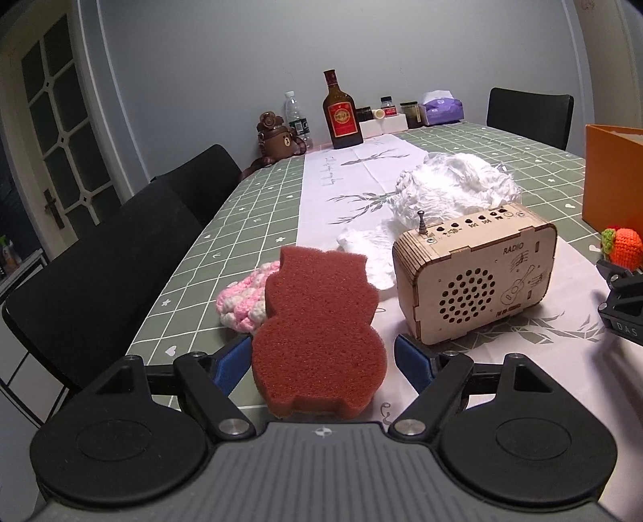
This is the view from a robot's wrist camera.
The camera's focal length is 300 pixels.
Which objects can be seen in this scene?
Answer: Sponge, wooden radio, dark bottle, water bottle, jars, tissues, chairs, orange box, white crumpled material
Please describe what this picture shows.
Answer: A black gripper extends over a dining table with a checked cloth, on which various household items are arranged in a room with grey walls.
What is the depth value of the sponge at pixel column 318, row 337?
Answer: 16.0 centimeters
Need depth of the point at pixel column 224, row 225 from the camera.
Answer: 53.0 centimeters
What's the camera depth reading for pixel column 342, row 170?
Answer: 64.7 centimeters
Please estimate how far the point at pixel column 224, row 225 lies from pixel column 238, row 372.
Answer: 44.7 centimeters
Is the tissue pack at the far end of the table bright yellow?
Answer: No, the tissue pack is purple.
